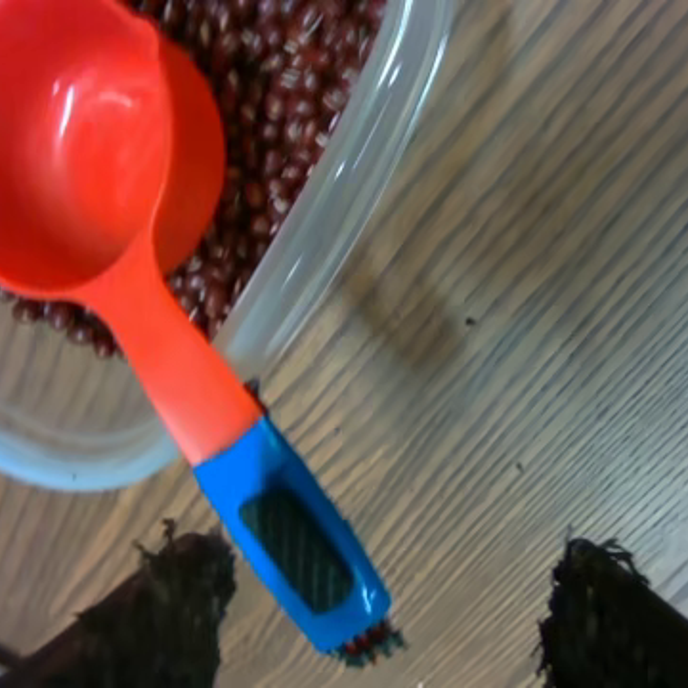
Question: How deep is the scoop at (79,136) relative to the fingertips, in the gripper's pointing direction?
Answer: 8.5 centimeters

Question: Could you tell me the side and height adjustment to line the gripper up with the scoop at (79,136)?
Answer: 7.8 centimeters left, 5.4 centimeters up

